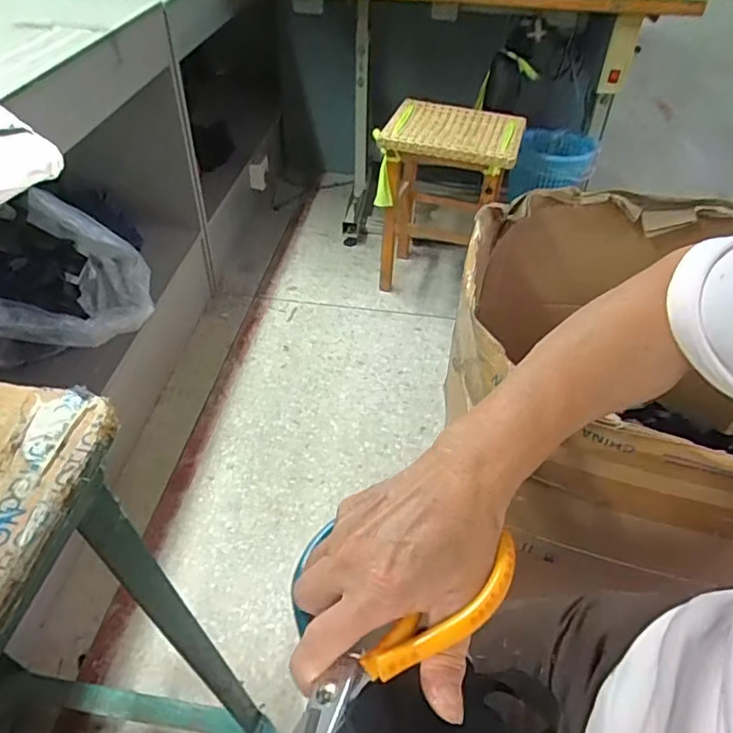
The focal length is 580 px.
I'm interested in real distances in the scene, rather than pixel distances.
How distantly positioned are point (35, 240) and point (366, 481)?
31.77 inches

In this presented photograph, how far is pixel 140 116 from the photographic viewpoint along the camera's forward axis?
1.36 m

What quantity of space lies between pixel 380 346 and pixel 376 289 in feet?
0.89

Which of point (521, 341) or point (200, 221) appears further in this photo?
point (200, 221)

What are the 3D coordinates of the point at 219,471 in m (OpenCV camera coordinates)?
(-0.332, 0.236, 1.306)

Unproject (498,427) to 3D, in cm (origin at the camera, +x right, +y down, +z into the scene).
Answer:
(7.1, 3.3, 31.3)

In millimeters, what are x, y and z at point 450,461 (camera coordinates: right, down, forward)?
(45, 50, 308)

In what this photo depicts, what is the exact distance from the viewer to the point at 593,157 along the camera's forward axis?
5.734ft

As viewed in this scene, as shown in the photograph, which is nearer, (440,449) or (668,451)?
(440,449)

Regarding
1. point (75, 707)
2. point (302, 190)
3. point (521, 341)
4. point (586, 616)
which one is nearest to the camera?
point (586, 616)

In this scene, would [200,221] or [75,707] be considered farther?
[200,221]

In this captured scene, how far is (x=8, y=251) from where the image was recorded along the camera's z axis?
103.5cm

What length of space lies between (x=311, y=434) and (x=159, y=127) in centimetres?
83.7

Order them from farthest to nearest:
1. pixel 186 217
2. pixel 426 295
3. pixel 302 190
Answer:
pixel 302 190 > pixel 426 295 > pixel 186 217

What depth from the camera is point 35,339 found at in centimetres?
101.6

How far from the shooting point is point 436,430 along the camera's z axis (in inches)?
55.62

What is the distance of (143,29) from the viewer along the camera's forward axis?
4.041ft

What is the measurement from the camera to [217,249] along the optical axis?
189.2 centimetres

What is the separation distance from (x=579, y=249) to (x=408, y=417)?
58.5 cm

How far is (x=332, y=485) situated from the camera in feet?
4.18

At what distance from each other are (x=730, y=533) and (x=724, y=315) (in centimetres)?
49.7

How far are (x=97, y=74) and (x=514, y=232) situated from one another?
31.40 inches

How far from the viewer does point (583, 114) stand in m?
2.09
